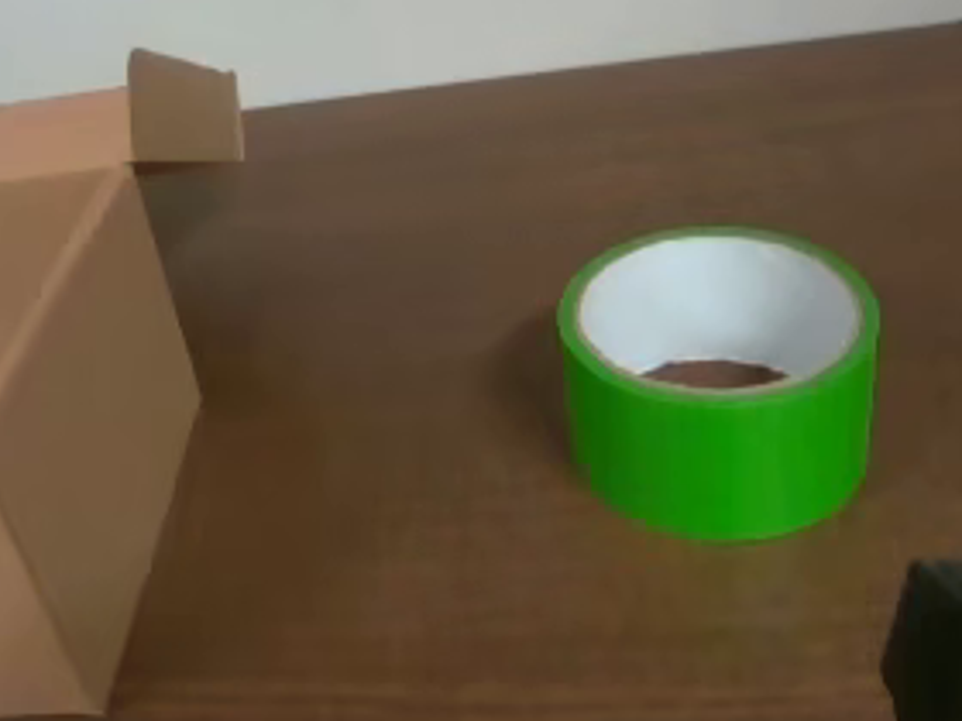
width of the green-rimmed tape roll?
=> 0.080 m
